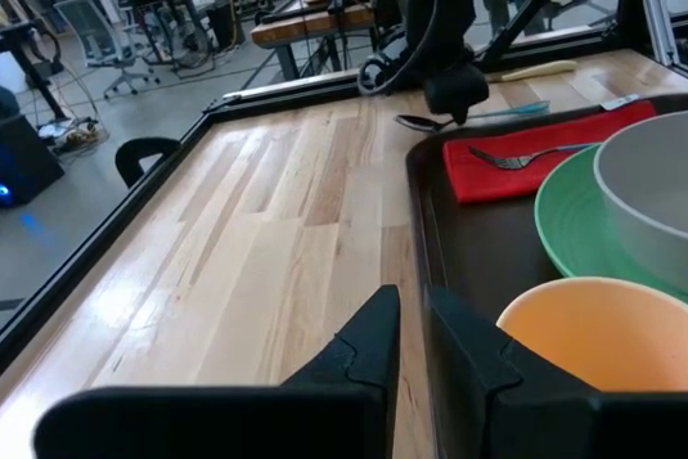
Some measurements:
Query: Tell me how the hand must move, in its own frame, to be at the pale orange round cup.
Result: Right 96 millimeters, then down 48 millimeters, then forward 64 millimeters
Query: Find: distance between gripper tips and the green round plate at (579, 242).
Result: 250 millimeters
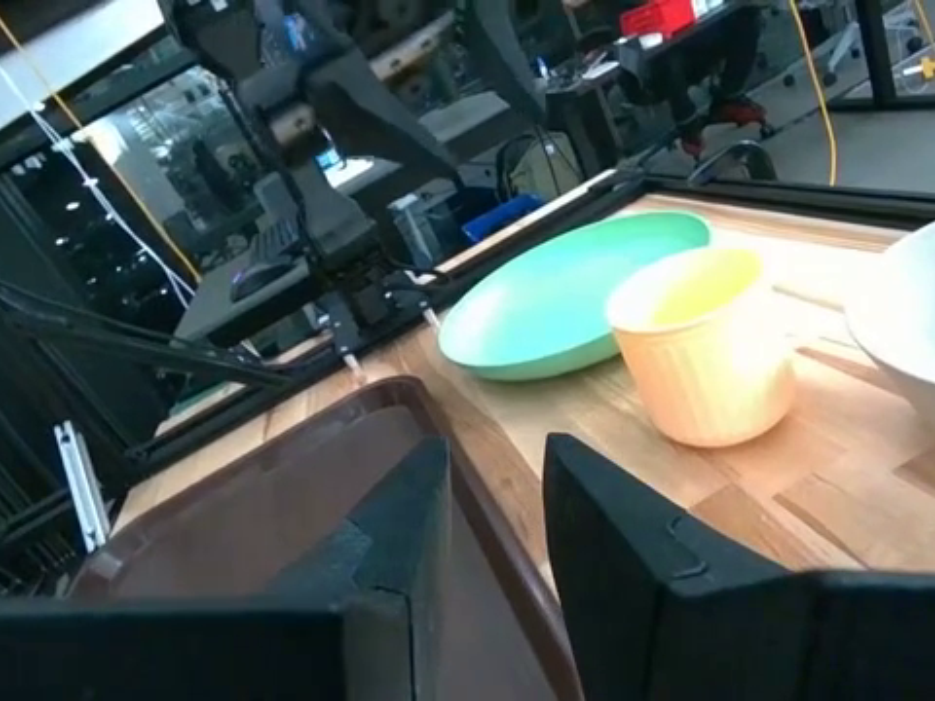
Query: Find: distance between gripper tips and the cup.
Result: 244 millimeters
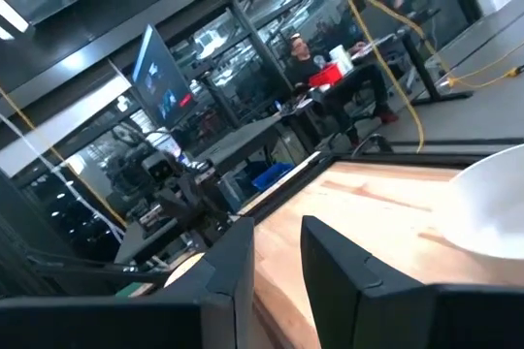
Query: Find: distance between gripper tips and the white bowl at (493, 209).
Result: 354 millimeters
